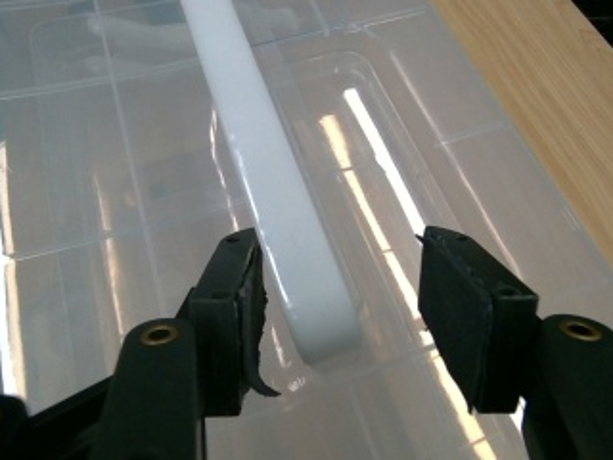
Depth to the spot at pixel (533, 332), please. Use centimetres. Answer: Around 7.0 centimetres
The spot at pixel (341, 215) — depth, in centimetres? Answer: Around 33.1 centimetres
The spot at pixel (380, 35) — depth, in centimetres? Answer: Around 42.2 centimetres
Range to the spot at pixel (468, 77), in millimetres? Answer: Around 404 millimetres
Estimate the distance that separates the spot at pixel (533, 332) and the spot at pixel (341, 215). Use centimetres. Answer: Around 26.2 centimetres
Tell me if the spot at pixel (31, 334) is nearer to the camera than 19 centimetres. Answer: No
